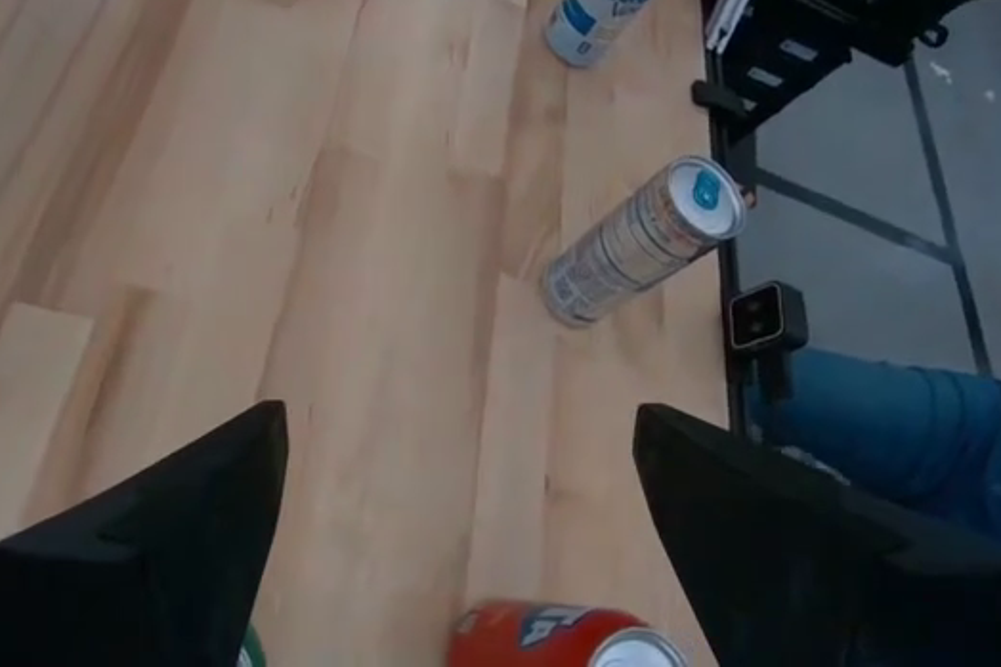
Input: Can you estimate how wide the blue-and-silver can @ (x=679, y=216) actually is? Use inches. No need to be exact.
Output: 2 inches
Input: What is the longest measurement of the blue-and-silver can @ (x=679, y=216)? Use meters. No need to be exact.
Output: 0.14 meters
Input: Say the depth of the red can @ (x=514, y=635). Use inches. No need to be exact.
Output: 11 inches
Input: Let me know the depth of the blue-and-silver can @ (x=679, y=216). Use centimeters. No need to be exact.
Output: 32 centimeters
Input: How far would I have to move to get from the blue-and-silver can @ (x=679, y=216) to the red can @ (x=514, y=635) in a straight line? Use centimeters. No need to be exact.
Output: 22 centimeters
